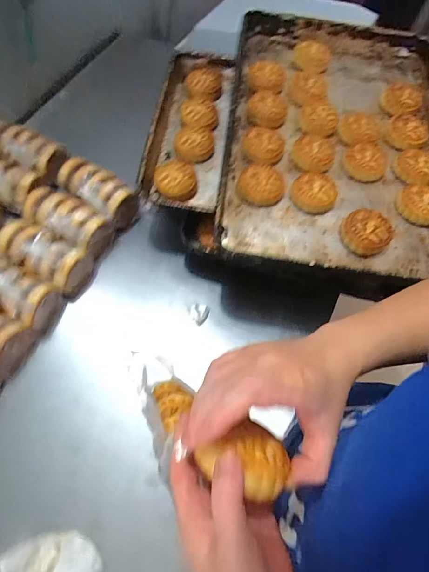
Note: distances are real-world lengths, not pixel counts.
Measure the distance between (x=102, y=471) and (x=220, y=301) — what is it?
12.91 inches

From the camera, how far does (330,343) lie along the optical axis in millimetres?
316

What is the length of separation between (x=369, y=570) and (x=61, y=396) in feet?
1.522

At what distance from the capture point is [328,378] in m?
0.280

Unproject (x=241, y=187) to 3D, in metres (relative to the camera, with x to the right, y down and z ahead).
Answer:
(0.045, -0.165, 0.594)

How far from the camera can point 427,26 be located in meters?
1.454

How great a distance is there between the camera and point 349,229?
0.558m

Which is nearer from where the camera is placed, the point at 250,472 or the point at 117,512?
the point at 250,472

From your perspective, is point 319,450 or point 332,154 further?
point 332,154

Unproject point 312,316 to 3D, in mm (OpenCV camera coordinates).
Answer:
(181, 56, 657)

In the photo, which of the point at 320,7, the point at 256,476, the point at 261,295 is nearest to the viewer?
the point at 256,476

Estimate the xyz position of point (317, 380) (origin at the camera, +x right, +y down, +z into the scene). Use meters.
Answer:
(0.077, 0.071, 0.268)

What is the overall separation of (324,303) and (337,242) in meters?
0.127

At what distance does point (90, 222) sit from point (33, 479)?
0.405 m

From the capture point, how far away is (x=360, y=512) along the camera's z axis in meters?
0.299

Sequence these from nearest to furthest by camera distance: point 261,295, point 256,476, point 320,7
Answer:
point 256,476 → point 261,295 → point 320,7

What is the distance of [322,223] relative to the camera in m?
0.588

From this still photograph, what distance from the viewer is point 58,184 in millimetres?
683

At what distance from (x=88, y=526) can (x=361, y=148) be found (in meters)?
0.748

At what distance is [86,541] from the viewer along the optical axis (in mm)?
484

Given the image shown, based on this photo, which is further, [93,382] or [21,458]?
[93,382]

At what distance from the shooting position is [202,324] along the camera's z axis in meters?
0.654

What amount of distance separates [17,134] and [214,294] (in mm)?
503
